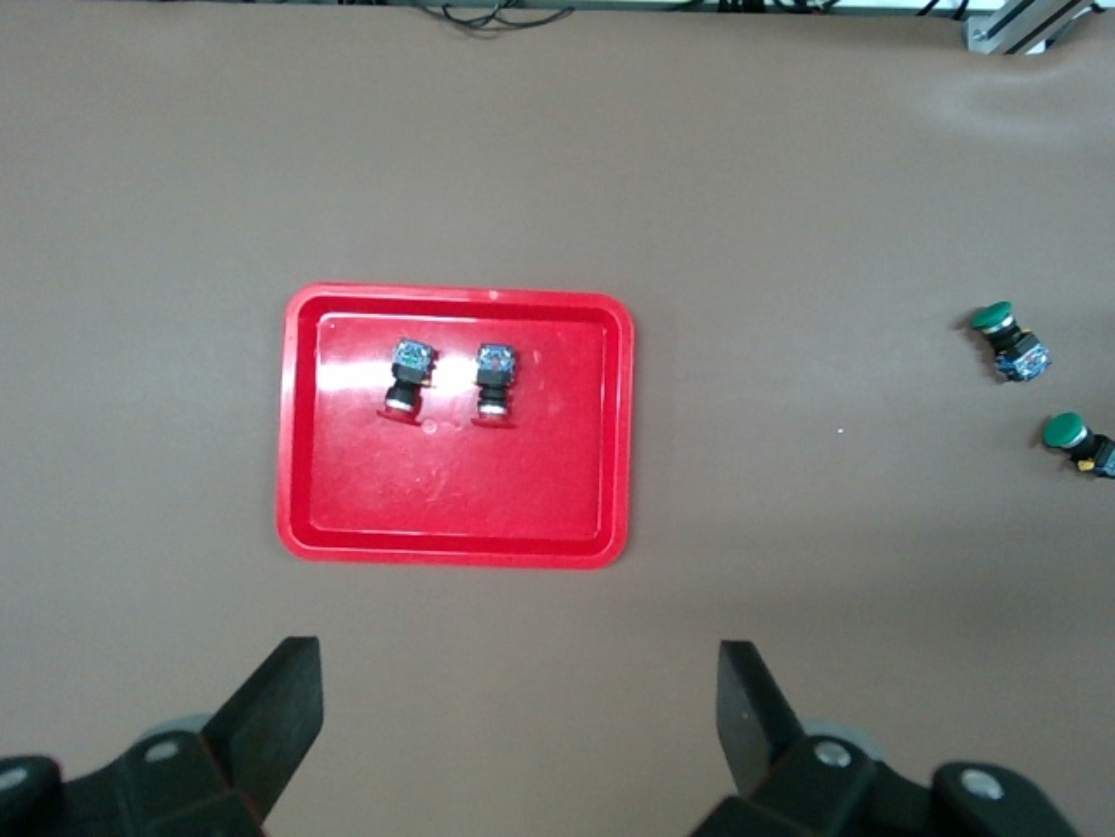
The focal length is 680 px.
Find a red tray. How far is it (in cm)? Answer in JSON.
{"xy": [439, 489], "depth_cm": 67.1}
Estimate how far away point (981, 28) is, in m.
0.684
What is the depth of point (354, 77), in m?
0.675
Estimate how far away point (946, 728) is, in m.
0.688
